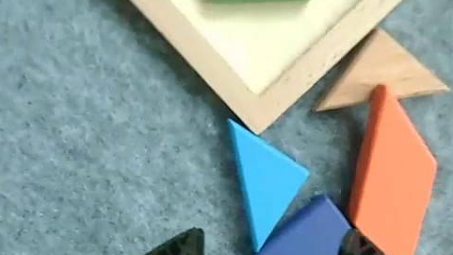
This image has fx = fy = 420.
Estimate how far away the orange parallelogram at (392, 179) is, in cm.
14.5
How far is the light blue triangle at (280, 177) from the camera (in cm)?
14.8
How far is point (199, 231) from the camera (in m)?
0.12
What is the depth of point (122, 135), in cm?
15.1
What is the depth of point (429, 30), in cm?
15.5
